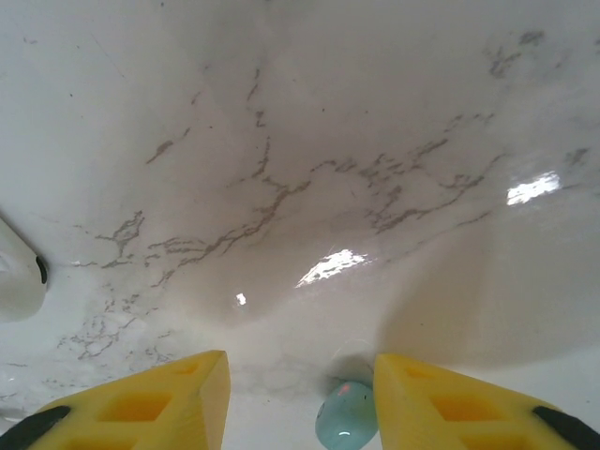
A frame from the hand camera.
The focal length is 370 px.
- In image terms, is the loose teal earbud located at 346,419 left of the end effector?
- no
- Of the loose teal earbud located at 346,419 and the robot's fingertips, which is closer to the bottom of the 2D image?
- the loose teal earbud located at 346,419
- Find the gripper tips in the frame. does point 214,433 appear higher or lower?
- lower
